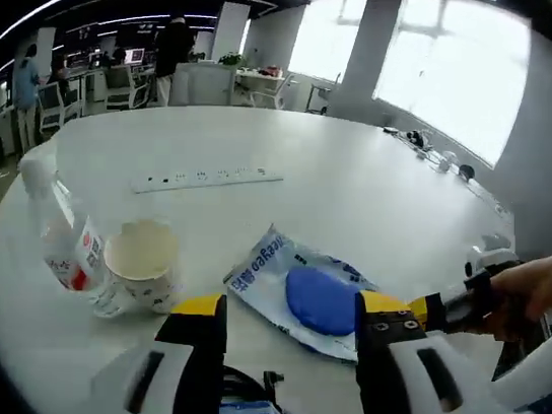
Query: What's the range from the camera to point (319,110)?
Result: Approx. 301.7 cm.
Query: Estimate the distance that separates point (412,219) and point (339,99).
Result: Approx. 285.0 cm.
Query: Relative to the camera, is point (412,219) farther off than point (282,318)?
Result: Yep.
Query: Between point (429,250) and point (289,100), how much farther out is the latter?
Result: Approx. 302.0 cm.
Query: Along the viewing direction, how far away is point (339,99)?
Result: Approx. 272.6 cm.
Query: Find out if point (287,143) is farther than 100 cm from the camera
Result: Nope.
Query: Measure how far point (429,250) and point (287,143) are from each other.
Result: Approx. 48.2 cm.
